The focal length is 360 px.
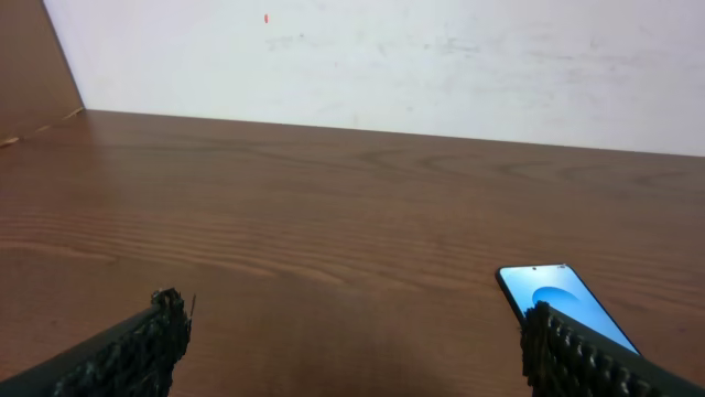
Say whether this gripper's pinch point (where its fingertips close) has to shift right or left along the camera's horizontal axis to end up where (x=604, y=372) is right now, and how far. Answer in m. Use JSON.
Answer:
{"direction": "right", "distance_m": 0.047}

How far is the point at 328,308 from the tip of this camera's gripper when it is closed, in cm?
21.0

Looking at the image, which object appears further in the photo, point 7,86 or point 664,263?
point 7,86

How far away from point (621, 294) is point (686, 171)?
36.0cm

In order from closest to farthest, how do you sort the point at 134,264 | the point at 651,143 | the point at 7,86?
the point at 134,264 < the point at 7,86 < the point at 651,143

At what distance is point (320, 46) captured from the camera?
54.3cm

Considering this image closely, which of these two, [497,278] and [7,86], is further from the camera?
[7,86]

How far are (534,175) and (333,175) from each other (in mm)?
284

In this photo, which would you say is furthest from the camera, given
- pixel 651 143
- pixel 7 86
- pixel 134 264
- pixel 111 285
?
pixel 651 143

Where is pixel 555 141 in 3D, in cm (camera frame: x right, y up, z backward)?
(33.4, 9.6, -59.3)

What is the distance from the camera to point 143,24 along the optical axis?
0.550 m

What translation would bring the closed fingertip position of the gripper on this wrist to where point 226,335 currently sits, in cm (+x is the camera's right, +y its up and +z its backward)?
(-9.7, -7.0, -17.6)

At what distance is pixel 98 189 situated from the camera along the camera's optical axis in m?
0.427

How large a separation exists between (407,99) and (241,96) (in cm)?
27.4

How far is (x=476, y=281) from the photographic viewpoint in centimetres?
32.9

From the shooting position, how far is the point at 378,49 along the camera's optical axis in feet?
1.764

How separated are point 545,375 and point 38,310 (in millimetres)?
360

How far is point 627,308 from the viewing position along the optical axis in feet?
1.015

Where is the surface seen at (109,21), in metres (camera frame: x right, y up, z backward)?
(-0.384, 0.277, -0.552)

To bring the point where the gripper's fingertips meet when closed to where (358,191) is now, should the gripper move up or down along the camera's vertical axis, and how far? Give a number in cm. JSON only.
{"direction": "up", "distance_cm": 4.3}

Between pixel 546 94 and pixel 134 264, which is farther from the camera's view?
pixel 546 94

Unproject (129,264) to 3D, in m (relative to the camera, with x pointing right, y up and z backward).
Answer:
(-0.209, -0.060, -0.327)

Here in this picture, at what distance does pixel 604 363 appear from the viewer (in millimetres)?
66

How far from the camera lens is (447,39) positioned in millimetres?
522

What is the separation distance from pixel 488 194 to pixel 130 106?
611mm

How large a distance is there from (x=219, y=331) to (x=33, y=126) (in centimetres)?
53.5

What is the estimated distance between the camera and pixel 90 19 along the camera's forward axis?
0.553m
